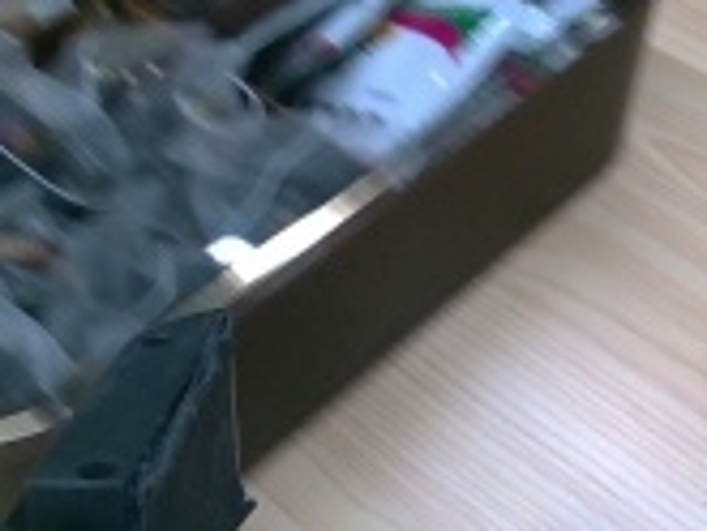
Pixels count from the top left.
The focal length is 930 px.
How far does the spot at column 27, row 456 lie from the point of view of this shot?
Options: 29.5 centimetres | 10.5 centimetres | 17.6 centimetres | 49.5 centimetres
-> 17.6 centimetres
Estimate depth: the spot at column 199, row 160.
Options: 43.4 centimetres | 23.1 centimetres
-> 23.1 centimetres
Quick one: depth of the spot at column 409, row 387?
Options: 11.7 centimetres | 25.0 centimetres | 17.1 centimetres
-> 25.0 centimetres
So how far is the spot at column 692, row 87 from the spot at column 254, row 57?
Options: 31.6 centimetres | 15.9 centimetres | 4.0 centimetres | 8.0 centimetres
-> 15.9 centimetres
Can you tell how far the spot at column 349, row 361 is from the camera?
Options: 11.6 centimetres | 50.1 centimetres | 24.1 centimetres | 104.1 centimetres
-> 24.1 centimetres
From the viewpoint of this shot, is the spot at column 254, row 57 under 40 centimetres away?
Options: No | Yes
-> Yes
